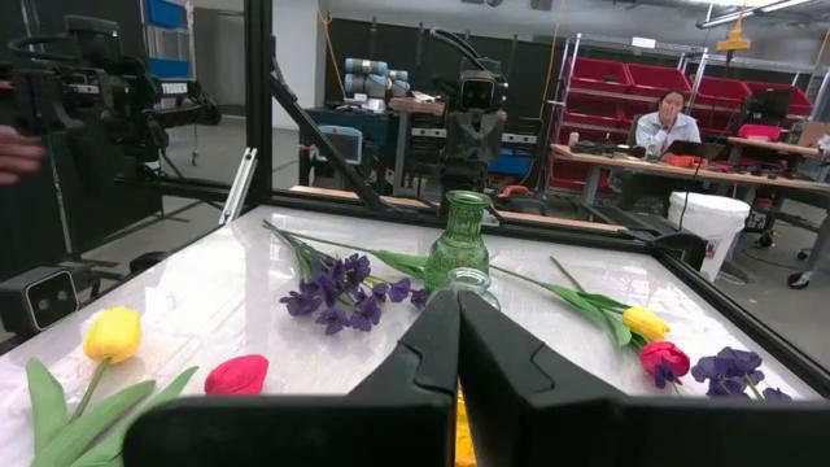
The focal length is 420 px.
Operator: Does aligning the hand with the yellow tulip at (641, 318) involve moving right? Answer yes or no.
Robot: Yes.
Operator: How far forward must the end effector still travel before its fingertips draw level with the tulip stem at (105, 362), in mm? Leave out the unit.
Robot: 169
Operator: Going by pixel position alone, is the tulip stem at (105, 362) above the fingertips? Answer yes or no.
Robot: No.
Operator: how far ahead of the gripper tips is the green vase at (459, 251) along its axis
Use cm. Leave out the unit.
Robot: 32
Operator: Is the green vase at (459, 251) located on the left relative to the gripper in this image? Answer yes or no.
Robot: No.
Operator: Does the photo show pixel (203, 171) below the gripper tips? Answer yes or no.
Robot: No.
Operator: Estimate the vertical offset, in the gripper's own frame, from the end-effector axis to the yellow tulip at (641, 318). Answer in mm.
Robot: down 192
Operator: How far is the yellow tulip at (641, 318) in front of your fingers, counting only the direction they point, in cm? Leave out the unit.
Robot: 30
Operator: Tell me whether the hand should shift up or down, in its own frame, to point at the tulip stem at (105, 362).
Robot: down
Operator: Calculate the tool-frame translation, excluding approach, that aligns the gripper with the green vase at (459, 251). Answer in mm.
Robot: right 34 and down 117
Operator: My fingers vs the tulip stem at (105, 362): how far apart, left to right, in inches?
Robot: left 10
